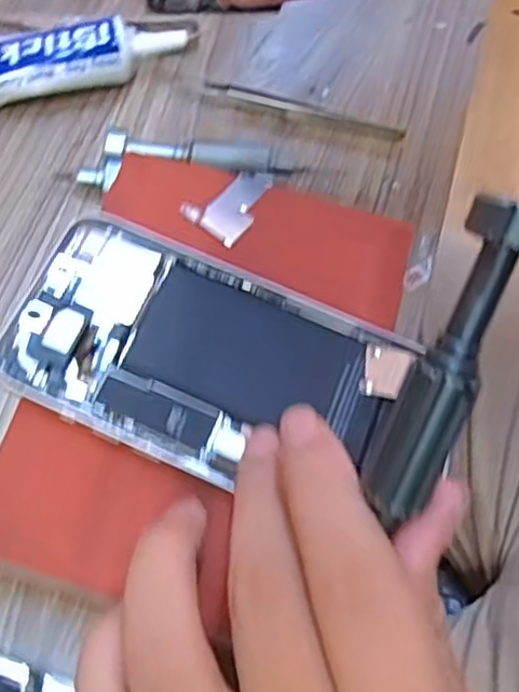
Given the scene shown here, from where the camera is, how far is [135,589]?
6.86 inches

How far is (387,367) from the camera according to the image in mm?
248

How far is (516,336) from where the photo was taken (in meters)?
0.513

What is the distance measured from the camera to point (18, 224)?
30.0 centimetres

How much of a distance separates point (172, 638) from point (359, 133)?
0.847 feet

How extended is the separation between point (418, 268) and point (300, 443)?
15.8cm

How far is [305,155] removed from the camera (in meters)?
0.339

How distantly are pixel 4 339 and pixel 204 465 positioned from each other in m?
0.077

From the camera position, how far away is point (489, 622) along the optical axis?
0.439 m

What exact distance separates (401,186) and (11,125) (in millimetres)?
182

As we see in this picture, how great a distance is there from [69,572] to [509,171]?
1355 mm

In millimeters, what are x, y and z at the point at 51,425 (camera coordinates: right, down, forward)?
(-67, 26, 227)

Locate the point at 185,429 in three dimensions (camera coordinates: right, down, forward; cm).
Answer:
(-2.4, 2.6, 22.8)

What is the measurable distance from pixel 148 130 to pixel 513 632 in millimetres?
337

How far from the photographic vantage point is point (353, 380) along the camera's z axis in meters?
0.246

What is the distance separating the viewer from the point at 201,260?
0.254 m

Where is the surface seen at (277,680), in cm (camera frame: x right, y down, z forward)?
(0.3, 7.5, 16.7)

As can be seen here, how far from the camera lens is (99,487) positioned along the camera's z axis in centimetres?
22.4

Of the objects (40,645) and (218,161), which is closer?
(40,645)
